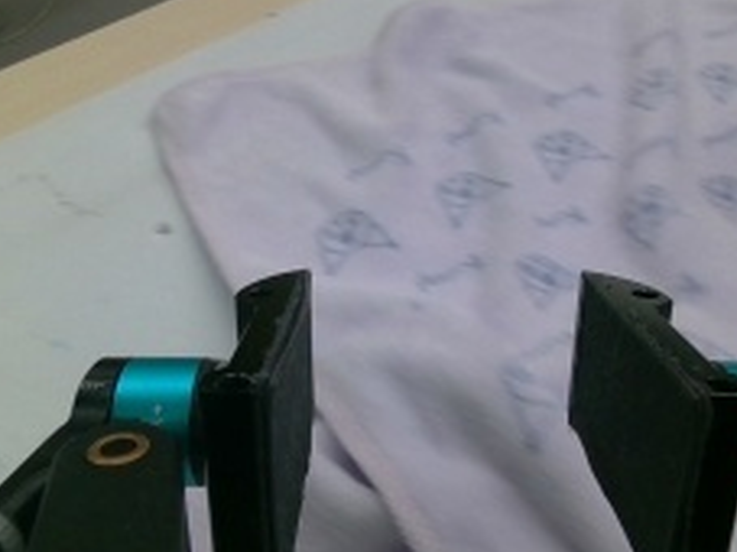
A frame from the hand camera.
16 cm — is the towel at (667,180) closer than that to the camera? Answer yes or no.
=> no
Less than 74 cm between the lens and the point at (336,141)? Answer yes or no.
=> yes
Please report the distance between the lens and the point at (14,206). Use cm. Round it. Reply in plain English.
=> Maybe 28 cm.
Distance, the towel at (667,180) to the point at (14,206), in cm? Round it. Reply in plain English.
=> Looks like 26 cm.
From where this photo was taken, how far away is the point at (673,40), in cm? Round it. Reply in plain English.
=> Depth: 35 cm.
What distance separates the point at (452,160) from the camera, in cm? Round it. Reply in plain English.
=> It's about 29 cm away.
Does the point at (495,115) or the point at (631,267) sit farther from the camera? Reply in plain English.
=> Looks like the point at (495,115).
If I drew a straight line from the point at (280,170) to the point at (336,141), how long would it be, in cm? Round it. Reply in plain English.
=> I get 3 cm.
